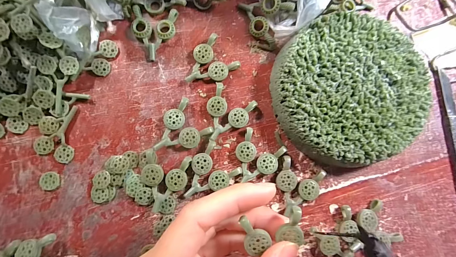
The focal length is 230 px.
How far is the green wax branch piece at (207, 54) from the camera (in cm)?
16.1
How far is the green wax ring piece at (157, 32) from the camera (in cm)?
16.1
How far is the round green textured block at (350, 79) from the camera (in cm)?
15.6
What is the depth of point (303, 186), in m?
0.152
